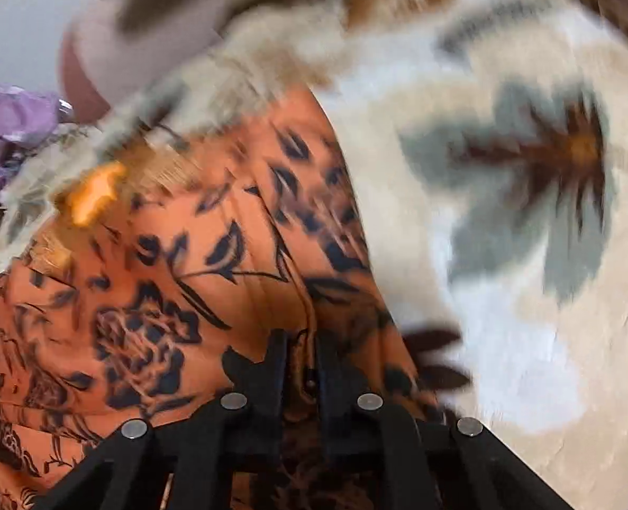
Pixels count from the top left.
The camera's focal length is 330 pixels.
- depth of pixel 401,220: 153mm
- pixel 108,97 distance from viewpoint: 365mm
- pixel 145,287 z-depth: 161mm
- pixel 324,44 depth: 270mm
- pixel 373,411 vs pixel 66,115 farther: Pixel 66,115
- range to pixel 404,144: 173mm
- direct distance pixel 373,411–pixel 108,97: 504mm
